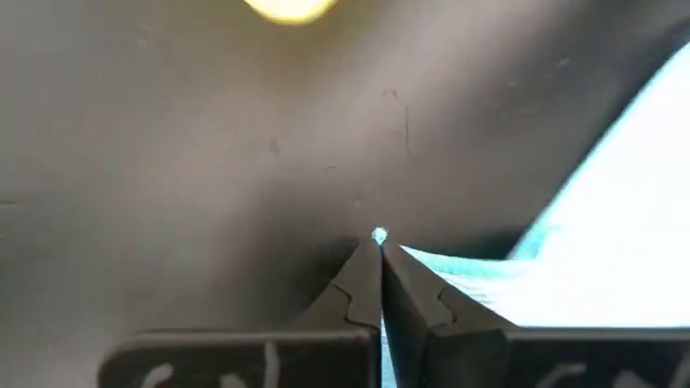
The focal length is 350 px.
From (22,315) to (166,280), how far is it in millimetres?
45

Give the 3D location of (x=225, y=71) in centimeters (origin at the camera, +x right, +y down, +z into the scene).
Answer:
(-4.6, -4.8, 13.2)

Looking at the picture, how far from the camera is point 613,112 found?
0.168 metres

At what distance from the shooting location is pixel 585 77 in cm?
16.6

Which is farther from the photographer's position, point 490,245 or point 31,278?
point 490,245

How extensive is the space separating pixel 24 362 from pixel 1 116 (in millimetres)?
82

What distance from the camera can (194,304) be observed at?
12.5 centimetres

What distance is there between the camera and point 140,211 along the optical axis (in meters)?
0.123

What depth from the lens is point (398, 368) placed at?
82mm

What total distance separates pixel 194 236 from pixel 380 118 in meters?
0.085

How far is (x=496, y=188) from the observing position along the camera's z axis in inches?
5.99

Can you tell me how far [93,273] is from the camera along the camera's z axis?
11.9 centimetres

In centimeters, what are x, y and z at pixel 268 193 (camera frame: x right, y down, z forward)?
(-3.0, -0.1, 13.3)

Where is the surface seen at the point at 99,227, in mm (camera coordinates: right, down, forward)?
(-86, 11, 120)

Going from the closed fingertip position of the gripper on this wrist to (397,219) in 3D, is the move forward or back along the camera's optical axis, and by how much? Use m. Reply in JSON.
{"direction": "forward", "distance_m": 0.033}

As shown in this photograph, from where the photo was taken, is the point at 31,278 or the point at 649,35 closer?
the point at 31,278

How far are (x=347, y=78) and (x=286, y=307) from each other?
9.4 centimetres

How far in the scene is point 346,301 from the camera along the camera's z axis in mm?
67

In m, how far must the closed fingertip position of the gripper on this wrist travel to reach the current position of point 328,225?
0.033

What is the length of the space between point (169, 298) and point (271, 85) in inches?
3.42

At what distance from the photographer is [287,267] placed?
0.434 feet

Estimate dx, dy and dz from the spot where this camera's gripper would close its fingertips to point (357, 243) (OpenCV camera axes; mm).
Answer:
(-6, -1, 29)

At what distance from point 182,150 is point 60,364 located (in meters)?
0.082

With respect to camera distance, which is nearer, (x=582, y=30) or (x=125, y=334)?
(x=125, y=334)

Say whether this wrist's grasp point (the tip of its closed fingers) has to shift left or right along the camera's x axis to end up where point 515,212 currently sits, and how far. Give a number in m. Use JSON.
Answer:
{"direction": "right", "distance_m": 0.064}
